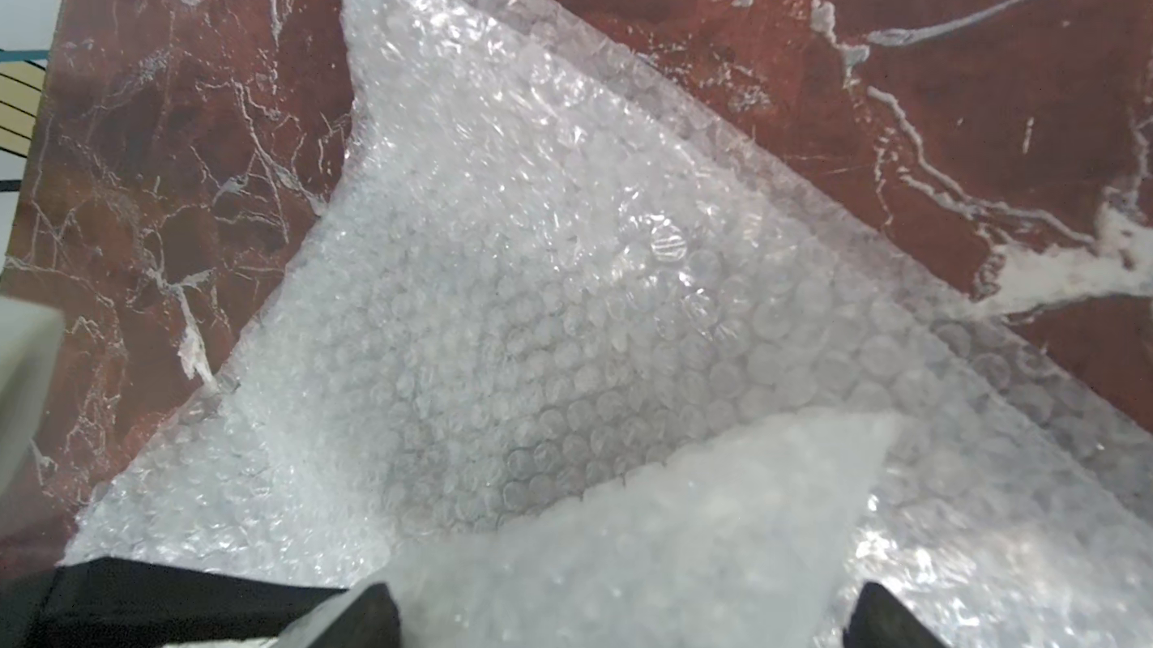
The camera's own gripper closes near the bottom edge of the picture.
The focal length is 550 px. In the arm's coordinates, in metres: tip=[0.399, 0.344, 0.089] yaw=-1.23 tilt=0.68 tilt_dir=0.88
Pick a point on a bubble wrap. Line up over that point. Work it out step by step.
Bubble wrap: at (568, 288)
Where the gripper would land: (721, 509)
Gap right in the picture ≈ -0.047 m
Gap up in the picture ≈ 0.062 m
Picture right, in the arm's axes = (cos(yaw), sin(yaw)) = (cos(-1.23), sin(-1.23)) = (0.334, -0.942)
Picture up, in the arm's axes = (-sin(yaw), cos(yaw)) = (0.942, 0.334)
Move = gap right × picture right + gap up × picture up = -0.047 × (0.334, -0.942) + 0.062 × (0.942, 0.334) = (0.043, 0.065) m
Target = tip + move = (0.399, 0.344) + (0.043, 0.065) = (0.442, 0.409) m
Distance to move = √(0.043² + 0.065²) = 0.078 m
Already lined up (within 0.02 m)? 0.078 ≥ 0.02, so no
